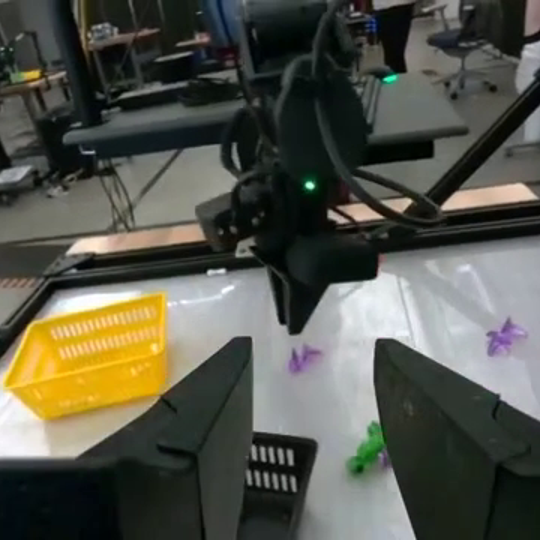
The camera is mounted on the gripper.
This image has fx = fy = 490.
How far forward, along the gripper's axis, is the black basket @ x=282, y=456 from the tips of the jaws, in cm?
18.2 cm
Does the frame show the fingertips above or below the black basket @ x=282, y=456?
above
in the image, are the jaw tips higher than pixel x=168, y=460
yes
